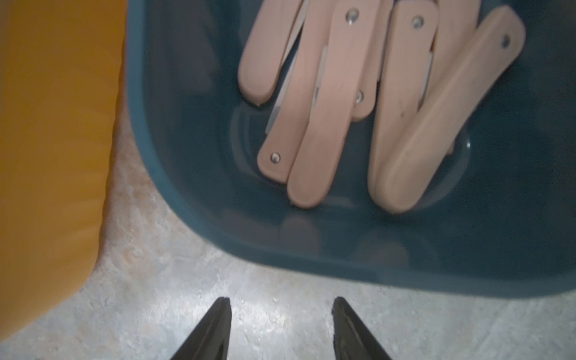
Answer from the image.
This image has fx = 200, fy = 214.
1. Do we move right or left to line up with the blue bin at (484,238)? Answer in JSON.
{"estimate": "right"}
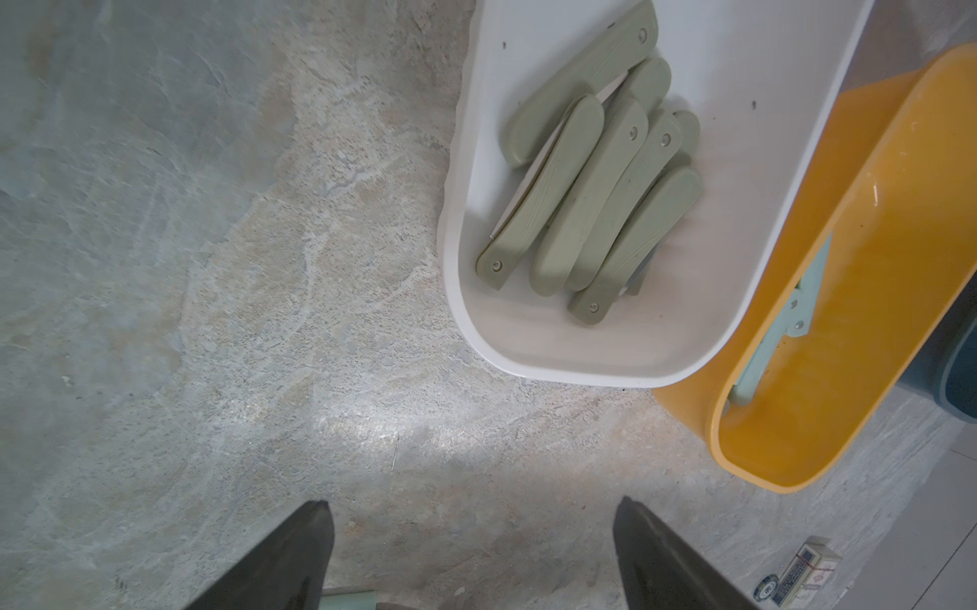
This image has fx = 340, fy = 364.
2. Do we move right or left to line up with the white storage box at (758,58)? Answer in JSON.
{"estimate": "right"}
